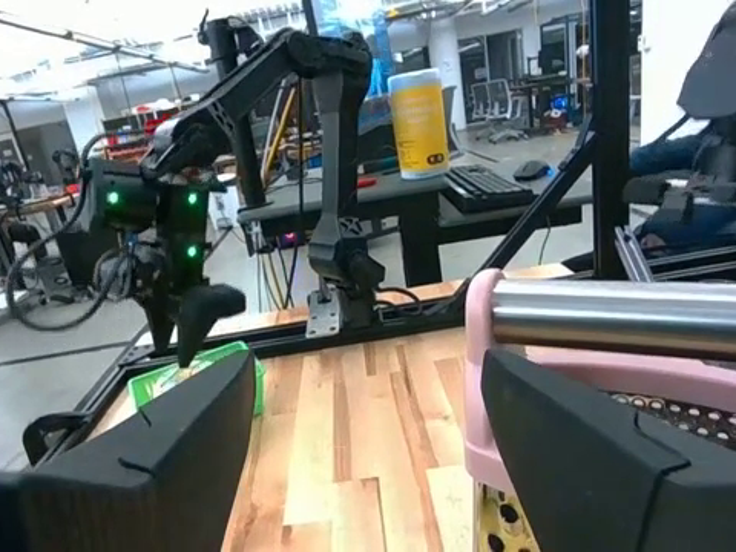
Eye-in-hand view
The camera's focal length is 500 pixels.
distance from camera to pixel column 411, row 489? Use a full sentence.
Along the camera's viewing axis, pixel column 411, row 489 is 0.447 meters out.

Say which is more distant from the camera: pixel column 304, row 483 or pixel column 181, row 471. Use a full sentence.
Ranking pixel column 304, row 483 and pixel column 181, row 471 by depth, the farther comes out as pixel column 304, row 483.

What distance separates pixel column 252, row 216 from the camera? Tell me briefly.
Pixel column 252, row 216 is at a depth of 1.077 meters.

distance from camera to pixel column 243, row 391? Tell me briefly.
The depth at pixel column 243, row 391 is 0.092 meters.

Between pixel column 572, row 198 and pixel column 560, row 32, which is nearer the lens? Use a full sentence.
Between pixel column 560, row 32 and pixel column 572, row 198, the one more in the foreground is pixel column 572, row 198.

